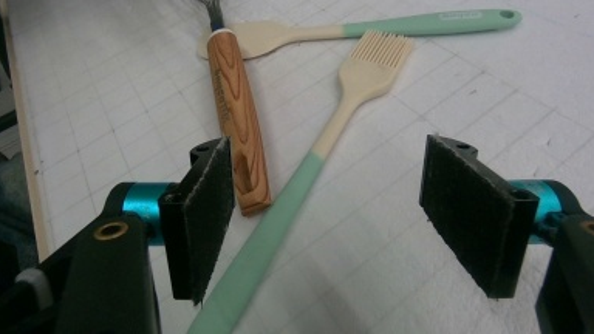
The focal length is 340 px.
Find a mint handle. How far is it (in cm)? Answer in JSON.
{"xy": [461, 20], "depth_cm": 19.9}
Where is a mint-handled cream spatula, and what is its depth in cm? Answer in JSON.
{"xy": [263, 36], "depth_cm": 23.6}
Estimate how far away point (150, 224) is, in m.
0.073
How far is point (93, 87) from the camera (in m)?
0.242
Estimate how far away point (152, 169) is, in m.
0.187
